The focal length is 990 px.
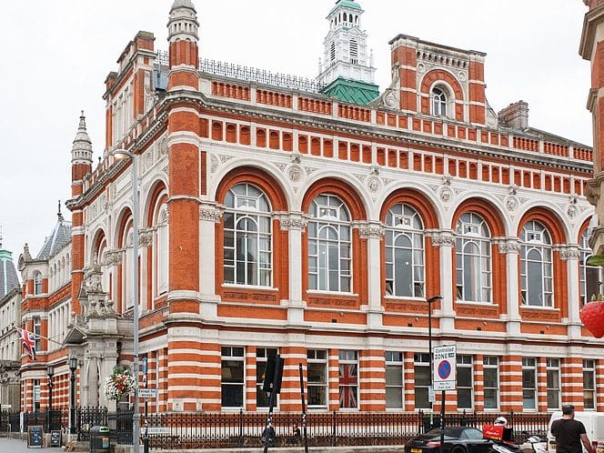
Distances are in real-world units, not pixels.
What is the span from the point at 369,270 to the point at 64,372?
26.8 meters

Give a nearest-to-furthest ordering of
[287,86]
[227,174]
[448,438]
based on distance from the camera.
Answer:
[448,438] → [227,174] → [287,86]

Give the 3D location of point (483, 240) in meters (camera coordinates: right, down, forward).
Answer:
(8.72, 0.68, 48.02)

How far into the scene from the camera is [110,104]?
52.2 m

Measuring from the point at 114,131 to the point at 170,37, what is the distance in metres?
11.5

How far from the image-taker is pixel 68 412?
181 ft

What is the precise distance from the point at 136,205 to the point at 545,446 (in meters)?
15.6

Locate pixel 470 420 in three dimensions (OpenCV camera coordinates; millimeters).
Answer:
(7305, 8413, 43280)

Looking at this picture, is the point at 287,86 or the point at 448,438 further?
the point at 287,86

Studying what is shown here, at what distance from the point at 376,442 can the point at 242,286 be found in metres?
8.45

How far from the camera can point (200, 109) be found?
40.4m

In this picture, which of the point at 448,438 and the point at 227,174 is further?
the point at 227,174

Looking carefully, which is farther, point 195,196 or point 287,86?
point 287,86

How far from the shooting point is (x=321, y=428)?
40575 millimetres

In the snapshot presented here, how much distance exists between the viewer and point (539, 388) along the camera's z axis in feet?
157

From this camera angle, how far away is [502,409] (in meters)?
46.5

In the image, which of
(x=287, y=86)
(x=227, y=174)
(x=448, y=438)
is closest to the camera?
(x=448, y=438)

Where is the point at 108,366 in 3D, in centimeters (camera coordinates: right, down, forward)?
(-865, 625, 4421)

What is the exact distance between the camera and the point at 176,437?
37.0 meters

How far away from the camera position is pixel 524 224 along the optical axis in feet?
161

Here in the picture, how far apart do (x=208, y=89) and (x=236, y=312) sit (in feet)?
30.5

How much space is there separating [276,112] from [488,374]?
1612 centimetres

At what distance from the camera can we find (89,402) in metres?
45.0
